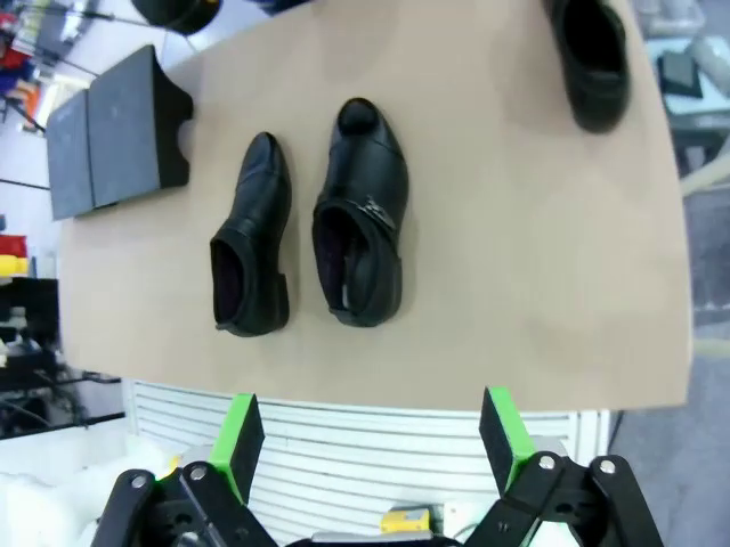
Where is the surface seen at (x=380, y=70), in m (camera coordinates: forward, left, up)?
(0.490, -0.020, 0.275)

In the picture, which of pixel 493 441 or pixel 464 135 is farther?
pixel 464 135

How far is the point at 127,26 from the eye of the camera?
225.3 cm

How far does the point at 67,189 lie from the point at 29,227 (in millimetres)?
2952

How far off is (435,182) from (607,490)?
1.367ft

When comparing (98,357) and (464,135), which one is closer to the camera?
(464,135)

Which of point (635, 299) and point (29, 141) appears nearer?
point (635, 299)

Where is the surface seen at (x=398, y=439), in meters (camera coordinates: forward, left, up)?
(0.618, -0.052, -0.245)

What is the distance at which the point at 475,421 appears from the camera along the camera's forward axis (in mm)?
569

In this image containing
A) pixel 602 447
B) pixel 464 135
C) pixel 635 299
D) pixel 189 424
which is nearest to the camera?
pixel 635 299

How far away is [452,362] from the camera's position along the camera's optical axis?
1.484 ft

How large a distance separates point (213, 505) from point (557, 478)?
85 millimetres

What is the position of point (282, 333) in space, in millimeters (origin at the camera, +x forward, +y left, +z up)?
(545, 110, -67)

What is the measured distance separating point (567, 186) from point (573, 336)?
0.526ft

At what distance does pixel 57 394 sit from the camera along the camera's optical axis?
8.152 feet

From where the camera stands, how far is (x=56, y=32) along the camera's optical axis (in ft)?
8.481

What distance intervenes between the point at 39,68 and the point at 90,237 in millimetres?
3311

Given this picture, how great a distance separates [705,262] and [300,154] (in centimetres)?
125.3

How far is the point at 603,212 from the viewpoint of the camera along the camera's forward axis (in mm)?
385

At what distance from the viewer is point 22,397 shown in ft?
7.467

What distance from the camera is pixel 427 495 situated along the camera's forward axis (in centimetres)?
59.6

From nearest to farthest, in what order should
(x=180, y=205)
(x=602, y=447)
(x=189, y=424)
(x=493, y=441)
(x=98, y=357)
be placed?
(x=493, y=441) → (x=602, y=447) → (x=180, y=205) → (x=98, y=357) → (x=189, y=424)

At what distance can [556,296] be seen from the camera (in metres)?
0.406
